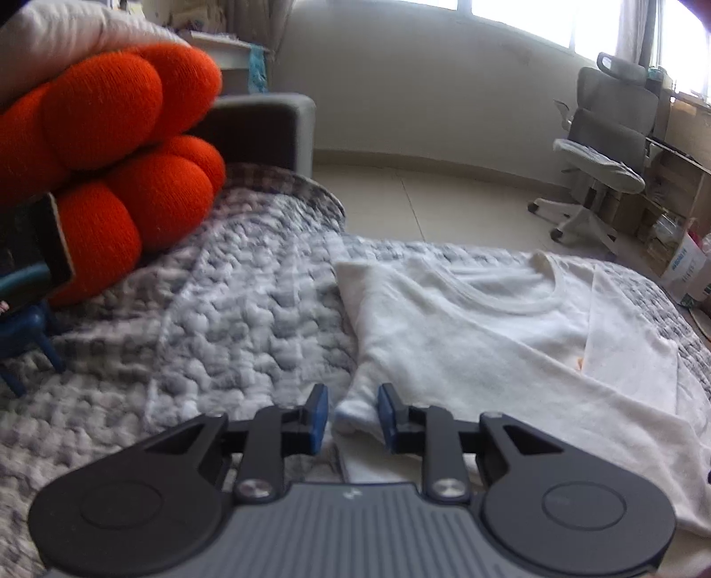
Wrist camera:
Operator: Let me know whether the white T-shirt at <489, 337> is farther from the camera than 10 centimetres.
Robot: yes
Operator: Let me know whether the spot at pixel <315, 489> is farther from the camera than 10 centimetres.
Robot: no
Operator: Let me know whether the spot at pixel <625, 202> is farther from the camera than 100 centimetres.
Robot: yes
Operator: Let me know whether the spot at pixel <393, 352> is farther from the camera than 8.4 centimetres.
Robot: yes
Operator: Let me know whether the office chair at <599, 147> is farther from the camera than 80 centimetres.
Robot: yes
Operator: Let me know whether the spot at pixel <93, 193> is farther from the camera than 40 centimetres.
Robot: no
